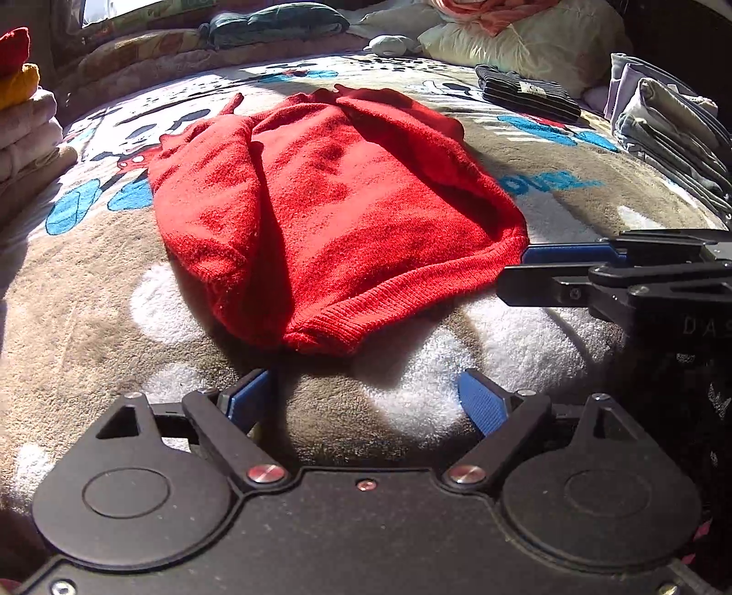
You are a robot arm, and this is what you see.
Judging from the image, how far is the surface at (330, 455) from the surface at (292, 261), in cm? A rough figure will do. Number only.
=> 11
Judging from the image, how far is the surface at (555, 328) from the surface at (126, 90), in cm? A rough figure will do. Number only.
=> 144
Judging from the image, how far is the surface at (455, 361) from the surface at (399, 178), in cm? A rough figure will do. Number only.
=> 16
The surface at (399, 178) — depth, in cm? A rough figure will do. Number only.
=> 25
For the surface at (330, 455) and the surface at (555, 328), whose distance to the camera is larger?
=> surface at (555, 328)
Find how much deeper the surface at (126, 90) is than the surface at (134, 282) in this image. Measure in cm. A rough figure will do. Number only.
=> 68
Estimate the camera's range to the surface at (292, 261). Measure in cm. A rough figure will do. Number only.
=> 19
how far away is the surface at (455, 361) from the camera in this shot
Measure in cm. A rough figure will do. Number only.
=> 15
